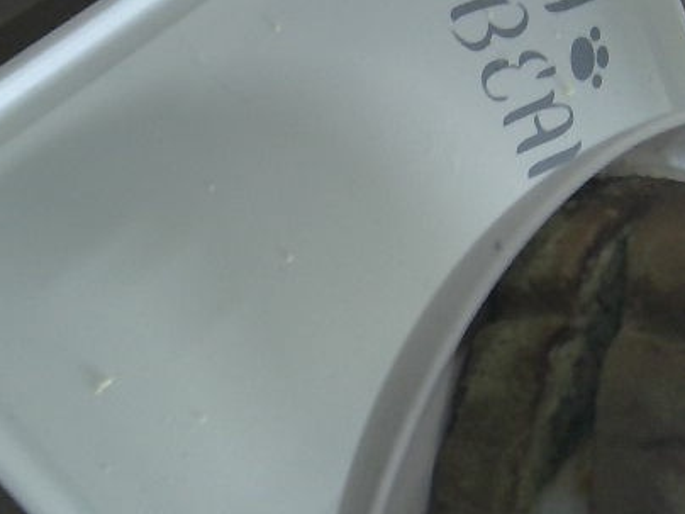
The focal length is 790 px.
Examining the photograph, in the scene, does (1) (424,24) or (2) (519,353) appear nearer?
(2) (519,353)

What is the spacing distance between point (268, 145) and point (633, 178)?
0.091 metres

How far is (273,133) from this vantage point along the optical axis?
212 millimetres

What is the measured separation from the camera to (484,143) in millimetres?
257

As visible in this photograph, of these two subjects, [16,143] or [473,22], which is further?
[473,22]

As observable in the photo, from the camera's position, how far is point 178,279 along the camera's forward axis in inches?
7.92

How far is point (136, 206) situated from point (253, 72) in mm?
48

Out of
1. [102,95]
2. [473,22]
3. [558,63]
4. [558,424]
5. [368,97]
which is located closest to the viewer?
[558,424]

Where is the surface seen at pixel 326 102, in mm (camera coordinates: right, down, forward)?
(-5, -44, 221)

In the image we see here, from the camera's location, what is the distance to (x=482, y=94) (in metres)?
0.255

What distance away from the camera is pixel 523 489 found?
15.3 centimetres

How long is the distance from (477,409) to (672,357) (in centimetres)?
3.8

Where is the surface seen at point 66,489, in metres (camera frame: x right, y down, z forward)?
(-0.067, 0.056, 0.189)

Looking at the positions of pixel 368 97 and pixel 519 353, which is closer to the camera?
pixel 519 353

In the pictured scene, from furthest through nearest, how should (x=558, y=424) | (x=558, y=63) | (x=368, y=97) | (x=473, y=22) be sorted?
1. (x=558, y=63)
2. (x=473, y=22)
3. (x=368, y=97)
4. (x=558, y=424)

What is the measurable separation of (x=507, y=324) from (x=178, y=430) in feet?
0.301

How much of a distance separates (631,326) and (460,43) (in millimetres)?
124

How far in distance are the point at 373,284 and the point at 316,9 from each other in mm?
81

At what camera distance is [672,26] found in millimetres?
304

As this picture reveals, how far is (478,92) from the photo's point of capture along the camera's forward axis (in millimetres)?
254

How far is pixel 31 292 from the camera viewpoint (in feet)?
0.588

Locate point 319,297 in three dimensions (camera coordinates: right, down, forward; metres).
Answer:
(-0.007, 0.012, 0.227)

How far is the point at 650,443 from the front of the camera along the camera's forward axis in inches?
5.79
